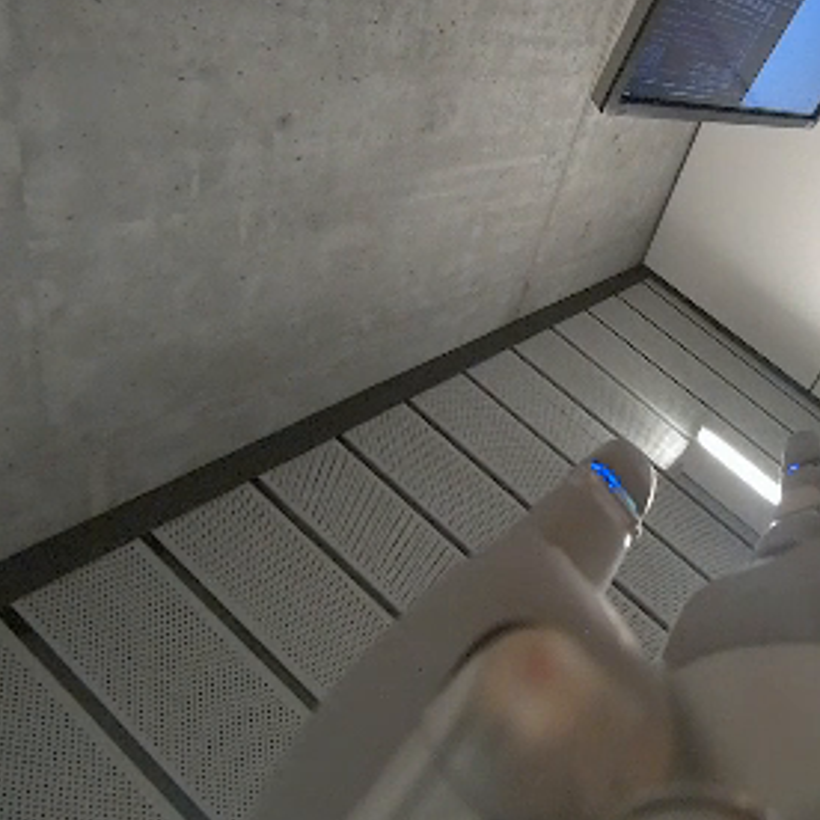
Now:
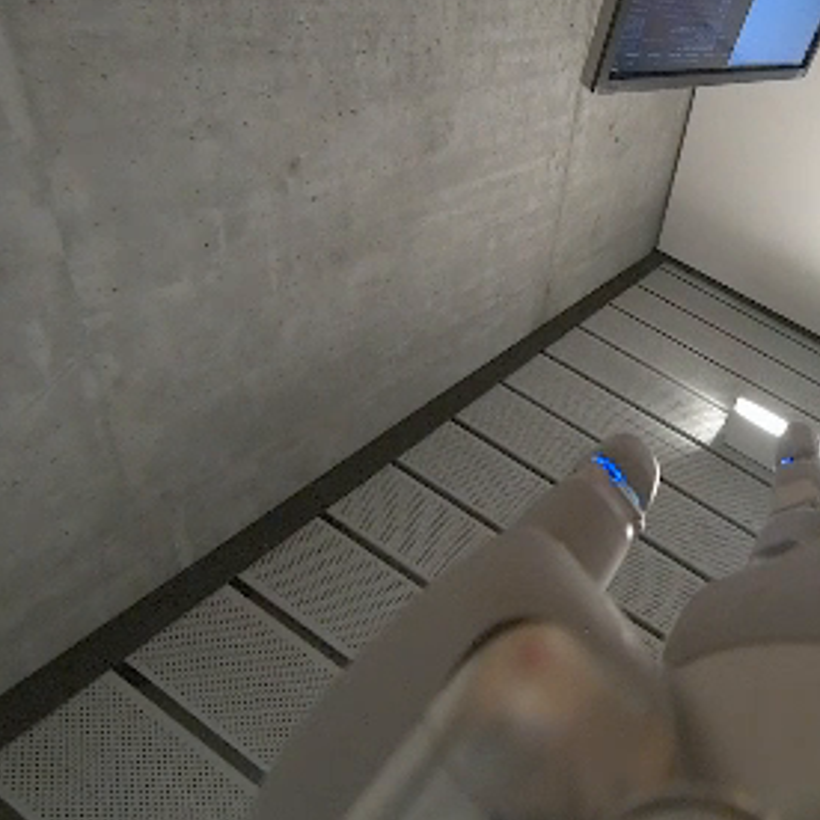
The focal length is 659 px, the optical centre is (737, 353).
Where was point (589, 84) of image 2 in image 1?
[600, 100]
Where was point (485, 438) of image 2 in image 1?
[438, 427]
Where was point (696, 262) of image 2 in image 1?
[679, 284]
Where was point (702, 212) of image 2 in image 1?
[693, 236]
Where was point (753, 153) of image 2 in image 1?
[751, 187]
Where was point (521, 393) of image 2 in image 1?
[482, 387]
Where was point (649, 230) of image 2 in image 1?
[637, 243]
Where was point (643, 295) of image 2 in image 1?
[621, 307]
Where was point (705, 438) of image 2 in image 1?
[664, 463]
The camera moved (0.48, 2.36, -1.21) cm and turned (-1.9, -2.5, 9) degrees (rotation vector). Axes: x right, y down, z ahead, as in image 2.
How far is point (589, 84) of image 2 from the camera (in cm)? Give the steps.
Match in image 1: (600, 100)
Lens distortion: small, but non-square pixels can throw off triangulation
Estimated depth: about 75.3 cm
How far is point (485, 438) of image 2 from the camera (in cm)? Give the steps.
Match in image 1: (438, 427)
Lens distortion: small
With the camera's turn undone = (438, 427) rotated by (1.9, 2.5, -9) degrees = (486, 446)
Shift in y = 446 - 438 = 8 px, too small to triangulate
Estimated depth: about 177.6 cm
